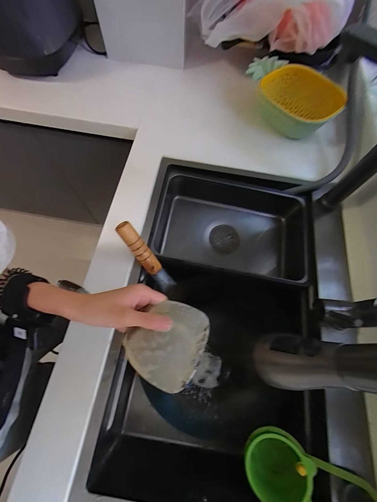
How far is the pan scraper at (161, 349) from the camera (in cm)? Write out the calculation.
Edges: (188, 305), (149, 383)
True size ~ 11.0 cm
Size in pixels = sqrt((188 - 149)**2 + (383 - 305)**2) = 87 px
Focal length ~ 210 px
Distance from the camera = focal length * true size / size in pixels = 210 * 11.0 / 87 = 26.6 cm
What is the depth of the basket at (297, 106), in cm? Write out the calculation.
Edges: (259, 100), (347, 100)
True size ~ 24.3 cm
Size in pixels = 347 - 259 = 88 px
Distance from the camera = focal length * true size / size in pixels = 210 * 24.3 / 88 = 58.0 cm
